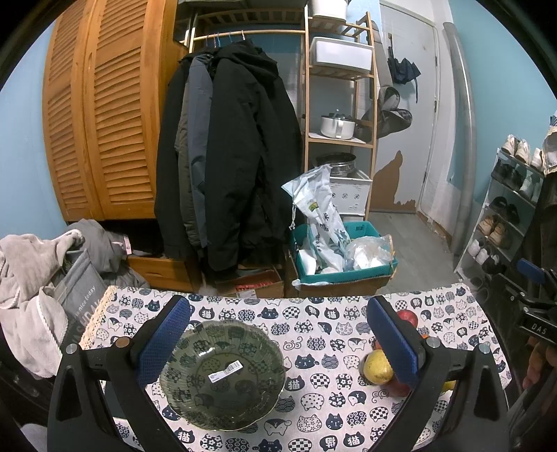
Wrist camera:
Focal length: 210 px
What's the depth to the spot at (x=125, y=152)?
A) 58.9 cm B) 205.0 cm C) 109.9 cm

A

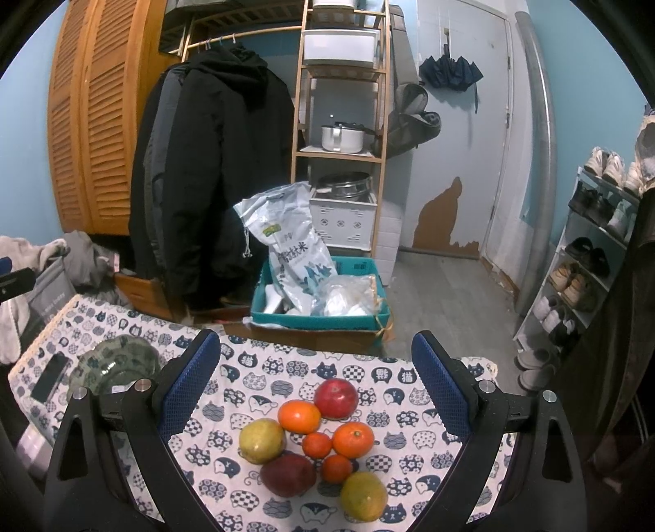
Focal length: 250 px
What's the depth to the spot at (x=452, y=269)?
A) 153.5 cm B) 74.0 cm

A

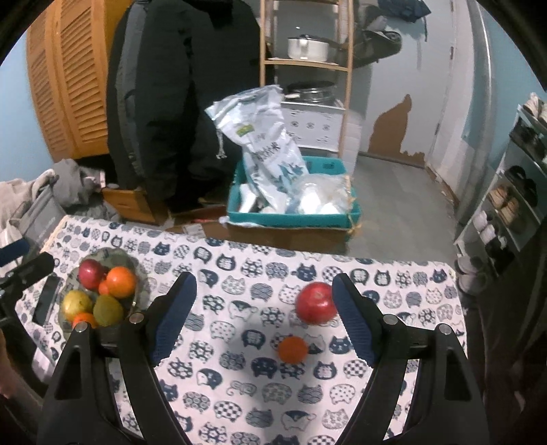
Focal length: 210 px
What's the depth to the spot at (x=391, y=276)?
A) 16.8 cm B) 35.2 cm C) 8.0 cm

B

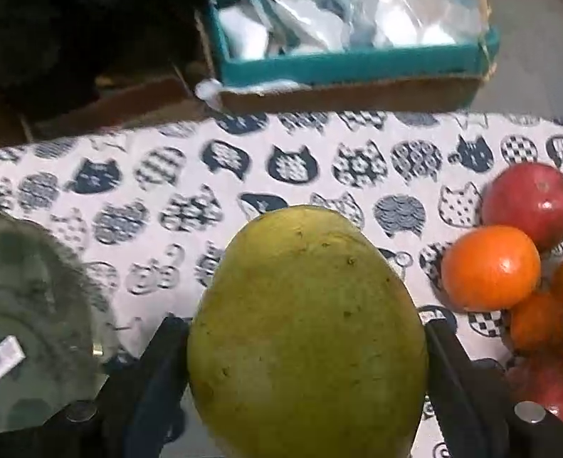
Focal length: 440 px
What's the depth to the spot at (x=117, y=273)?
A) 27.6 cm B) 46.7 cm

A

